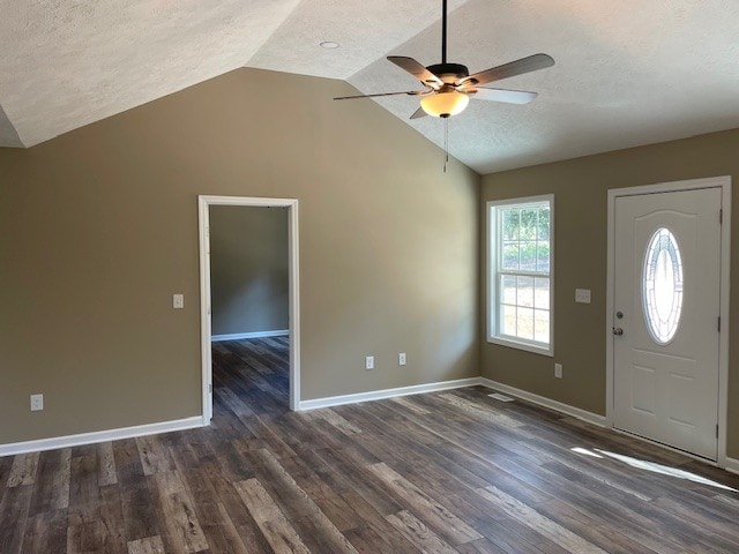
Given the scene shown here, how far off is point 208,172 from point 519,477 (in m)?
3.60

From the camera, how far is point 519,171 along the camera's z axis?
18.6ft

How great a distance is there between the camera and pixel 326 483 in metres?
3.74

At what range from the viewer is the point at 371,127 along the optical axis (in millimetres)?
5566

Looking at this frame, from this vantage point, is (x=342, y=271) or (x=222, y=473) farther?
(x=342, y=271)

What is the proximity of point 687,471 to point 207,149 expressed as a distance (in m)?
4.65

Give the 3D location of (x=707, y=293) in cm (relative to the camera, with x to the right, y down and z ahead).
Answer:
(253, 13, 402)

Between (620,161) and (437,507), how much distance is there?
3.26m

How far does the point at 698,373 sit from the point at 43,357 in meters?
5.15

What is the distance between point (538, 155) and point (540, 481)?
10.0ft

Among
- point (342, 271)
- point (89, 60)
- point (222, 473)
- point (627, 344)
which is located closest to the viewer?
point (89, 60)

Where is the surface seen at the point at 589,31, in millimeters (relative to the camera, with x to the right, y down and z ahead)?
(1364, -1521, 3324)

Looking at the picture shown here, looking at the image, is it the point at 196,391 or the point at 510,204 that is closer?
the point at 196,391

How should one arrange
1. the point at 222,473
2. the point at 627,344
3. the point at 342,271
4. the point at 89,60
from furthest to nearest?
1. the point at 342,271
2. the point at 627,344
3. the point at 222,473
4. the point at 89,60

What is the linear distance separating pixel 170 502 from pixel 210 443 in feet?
3.37

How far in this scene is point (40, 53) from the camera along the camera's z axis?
2535mm

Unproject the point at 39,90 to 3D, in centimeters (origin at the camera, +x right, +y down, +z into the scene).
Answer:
(-187, -106, 304)

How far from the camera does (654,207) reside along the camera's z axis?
4.36 metres

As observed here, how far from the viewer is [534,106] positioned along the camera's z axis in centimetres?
444

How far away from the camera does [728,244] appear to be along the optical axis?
3.87 meters

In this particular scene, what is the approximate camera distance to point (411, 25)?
12.6ft

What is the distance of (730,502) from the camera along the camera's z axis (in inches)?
134

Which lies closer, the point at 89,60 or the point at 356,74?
the point at 89,60
